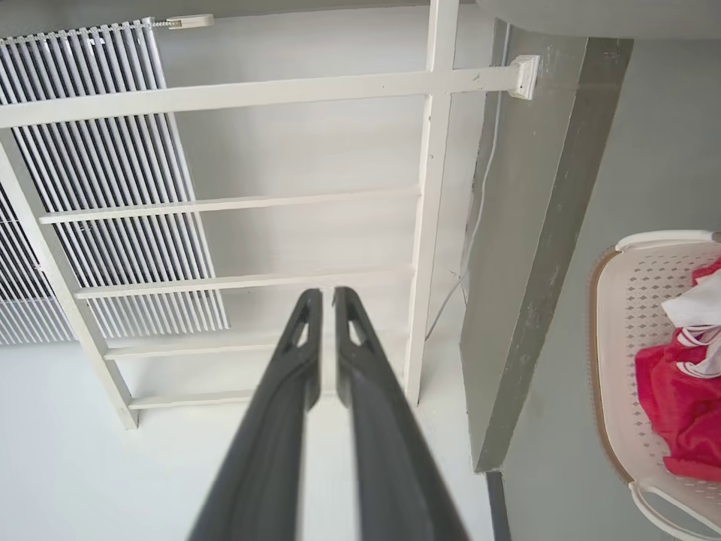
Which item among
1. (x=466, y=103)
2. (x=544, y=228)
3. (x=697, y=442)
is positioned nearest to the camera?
(x=697, y=442)

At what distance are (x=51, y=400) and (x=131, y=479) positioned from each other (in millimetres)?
364

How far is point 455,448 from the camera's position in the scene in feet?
3.622

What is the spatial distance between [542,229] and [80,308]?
1.028 meters

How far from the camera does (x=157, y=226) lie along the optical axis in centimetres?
79.1

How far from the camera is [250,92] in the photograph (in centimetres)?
64.2

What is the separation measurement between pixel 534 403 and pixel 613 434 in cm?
45.4

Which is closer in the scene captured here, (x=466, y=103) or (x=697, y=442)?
(x=697, y=442)

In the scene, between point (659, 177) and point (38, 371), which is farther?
point (38, 371)

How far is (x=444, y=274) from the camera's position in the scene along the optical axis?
116.4 cm

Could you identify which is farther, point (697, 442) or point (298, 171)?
point (298, 171)

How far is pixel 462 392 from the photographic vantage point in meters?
1.143

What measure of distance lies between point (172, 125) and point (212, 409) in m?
0.800

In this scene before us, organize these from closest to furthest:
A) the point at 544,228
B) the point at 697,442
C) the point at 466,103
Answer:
the point at 697,442 → the point at 544,228 → the point at 466,103

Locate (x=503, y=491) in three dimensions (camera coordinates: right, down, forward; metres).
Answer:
(0.407, 0.630, 1.091)

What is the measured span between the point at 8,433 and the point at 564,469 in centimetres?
151.6

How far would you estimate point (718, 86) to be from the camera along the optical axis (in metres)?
0.451

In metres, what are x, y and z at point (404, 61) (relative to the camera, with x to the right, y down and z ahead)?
(0.104, -0.495, 0.879)

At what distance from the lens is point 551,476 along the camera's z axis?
85.9cm

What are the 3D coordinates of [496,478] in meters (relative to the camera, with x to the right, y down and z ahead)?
(0.388, 0.598, 1.099)

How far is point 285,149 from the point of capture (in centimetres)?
94.6

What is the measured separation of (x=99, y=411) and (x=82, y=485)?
0.206m

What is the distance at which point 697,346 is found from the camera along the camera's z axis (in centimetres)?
41.8
